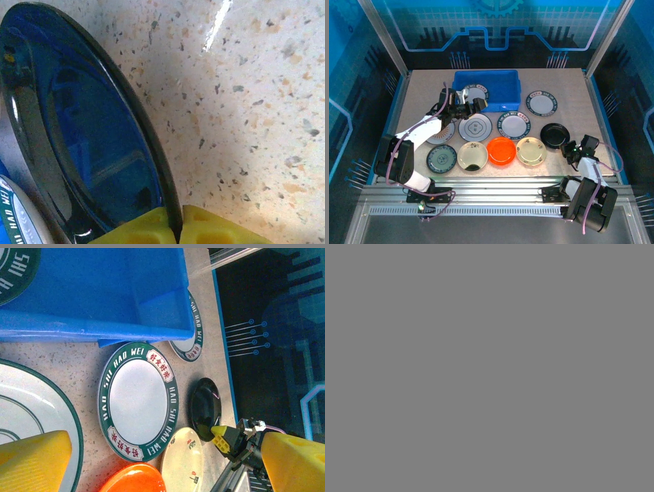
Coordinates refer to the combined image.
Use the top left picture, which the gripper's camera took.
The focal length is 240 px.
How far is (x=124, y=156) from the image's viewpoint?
0.110 metres

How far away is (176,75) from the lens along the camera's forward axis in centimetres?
8.8

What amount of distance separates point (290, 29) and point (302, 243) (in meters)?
0.063

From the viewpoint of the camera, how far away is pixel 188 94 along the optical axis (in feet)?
0.284

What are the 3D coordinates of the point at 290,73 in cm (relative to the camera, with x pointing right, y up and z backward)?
(3.3, 1.3, -6.2)

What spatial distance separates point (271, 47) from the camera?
0.063 metres

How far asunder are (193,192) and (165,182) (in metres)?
0.033

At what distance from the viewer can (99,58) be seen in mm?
73

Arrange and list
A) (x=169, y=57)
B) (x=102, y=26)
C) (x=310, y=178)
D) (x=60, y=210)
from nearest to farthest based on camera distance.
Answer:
1. (x=310, y=178)
2. (x=169, y=57)
3. (x=102, y=26)
4. (x=60, y=210)

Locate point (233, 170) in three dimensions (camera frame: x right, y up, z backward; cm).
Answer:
(2.5, -1.7, -8.1)

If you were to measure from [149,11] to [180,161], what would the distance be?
0.191 feet

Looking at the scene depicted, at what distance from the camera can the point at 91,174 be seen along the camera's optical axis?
0.436ft

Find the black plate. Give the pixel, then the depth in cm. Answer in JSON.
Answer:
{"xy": [81, 140], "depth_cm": 12.9}

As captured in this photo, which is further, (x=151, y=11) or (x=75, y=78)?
(x=75, y=78)

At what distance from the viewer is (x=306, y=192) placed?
0.216 feet

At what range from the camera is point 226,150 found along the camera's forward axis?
0.266ft

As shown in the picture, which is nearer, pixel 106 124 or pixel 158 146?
pixel 158 146

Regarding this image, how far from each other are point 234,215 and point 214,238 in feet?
0.067
